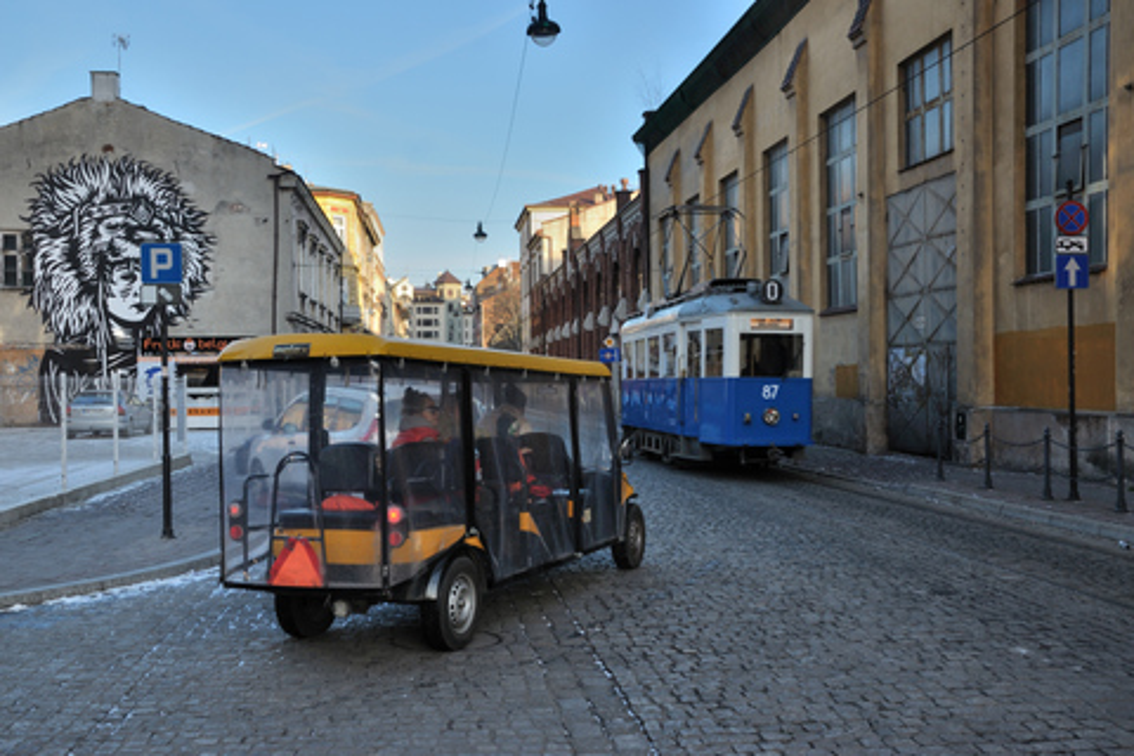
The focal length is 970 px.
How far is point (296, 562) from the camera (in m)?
5.668
